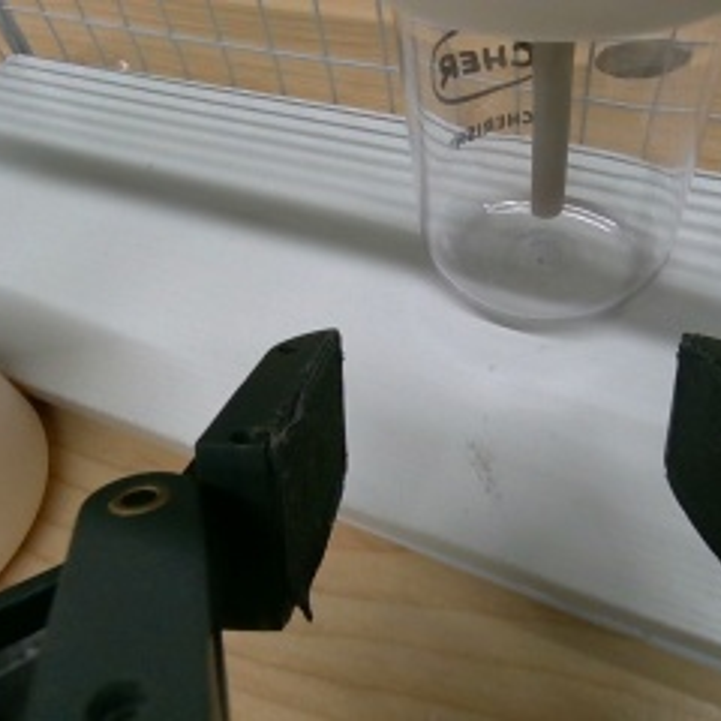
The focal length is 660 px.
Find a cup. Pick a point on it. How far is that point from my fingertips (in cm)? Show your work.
Where the fingertips would meet: pixel (507, 398), depth ≈ 11.2 cm
Cup: pixel (557, 124), depth ≈ 12.9 cm
Ahead = object depth - fingertip depth = 12.9 - 11.2 = 1.7 cm
Right of the fingertips ≈ 1.1 cm
Down from the fingertips ≈ -5.3 cm
Straight-line distance = √(ahead² + right² + down²) = √(1.7² + 1.1² + (-5.3)²) = 5.7 cm
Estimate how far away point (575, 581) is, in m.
0.137
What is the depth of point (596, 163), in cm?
13.7
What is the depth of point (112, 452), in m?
0.185
